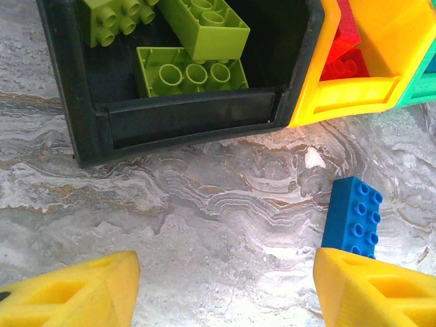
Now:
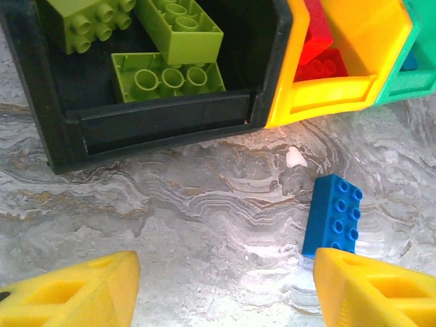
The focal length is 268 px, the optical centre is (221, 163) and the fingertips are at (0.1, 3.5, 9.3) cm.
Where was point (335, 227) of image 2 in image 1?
[355, 230]
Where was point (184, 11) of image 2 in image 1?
[209, 6]
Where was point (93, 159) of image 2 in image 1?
[118, 153]
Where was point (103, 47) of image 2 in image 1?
[125, 41]
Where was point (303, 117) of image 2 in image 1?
[326, 117]
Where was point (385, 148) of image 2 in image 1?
[403, 152]
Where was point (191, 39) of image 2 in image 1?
[217, 34]
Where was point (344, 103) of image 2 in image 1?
[366, 104]
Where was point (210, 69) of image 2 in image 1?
[233, 65]
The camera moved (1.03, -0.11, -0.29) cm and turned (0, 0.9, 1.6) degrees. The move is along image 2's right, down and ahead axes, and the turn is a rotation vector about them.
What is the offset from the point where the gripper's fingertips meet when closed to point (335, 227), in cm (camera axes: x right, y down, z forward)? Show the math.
In image 1: (355, 230)
Lens distortion: small
Corrected for the turn = (355, 230) rotated by (0, -0.9, -1.6) degrees = (352, 226)
Shift in x = 352 - 335 = 17 px
Pixels from centre = 352 - 221 = 131 px
Depth = (focal length · move right - pixels from centre · move ahead) / shift = (268 · 1.03 - 131 · (-0.29)) / 17 = (276.04 - (-37.99)) / 17 = 314.03 / 17 = 18.5 cm
Right of the camera = (x - centre x) · depth / focal length = (335 - 221) · 18.5 / 268 = 7.9 cm
Down from the camera = (y - centre y) · depth / focal length = (227 - 163) · 18.5 / 268 = 4.4 cm
From the fingertips = (right, down, depth) - fingertips = (7.9, 4.4, 18.5) - (0.1, 3.5, 9.3) = (7.8, 0.9, 9.2) cm
Between the fingers? no
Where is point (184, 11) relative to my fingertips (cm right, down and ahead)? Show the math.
In image 1: (209, 6)
Lens distortion: small
Corrected for the turn = (209, 6) rotated by (0, -0.9, -1.6) degrees = (200, 6)
Shift in x = 200 - 184 = 16 px
Pixels from centre = 200 - 221 = -21 px
Depth = (focal length · move right - pixels from centre · move ahead) / shift = (268 · 1.03 - (-21) · (-0.29)) / 16 = (276.04 - 6.09) / 16 = 269.95 / 16 = 16.9 cm
Right of the camera = (x - centre x) · depth / focal length = (184 - 221) · 16.9 / 268 = -2.3 cm
Down from the camera = (y - centre y) · depth / focal length = (11 - 163) · 16.9 / 268 = -9.6 cm
From the fingertips = (right, down, depth) - fingertips = (-2.3, -9.6, 16.9) - (0.1, 3.5, 9.3) = (-2.4, -13.1, 7.6) cm
Between the fingers? no
